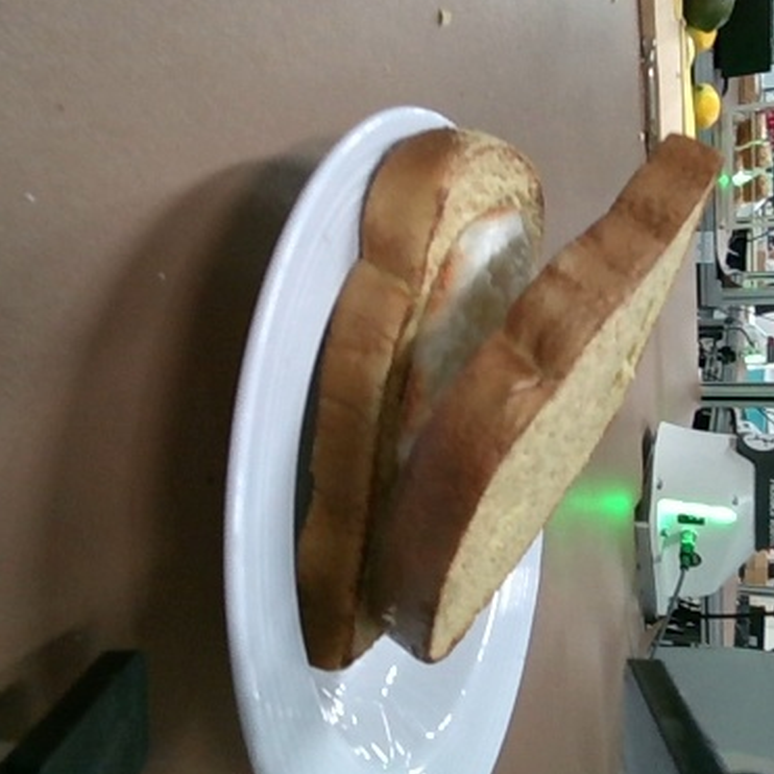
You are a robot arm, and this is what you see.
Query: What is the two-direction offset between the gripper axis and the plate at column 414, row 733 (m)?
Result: Right: 0.003 m, down: 0.046 m.
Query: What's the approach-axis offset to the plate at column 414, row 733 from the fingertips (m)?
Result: Approximately 0.076 m.
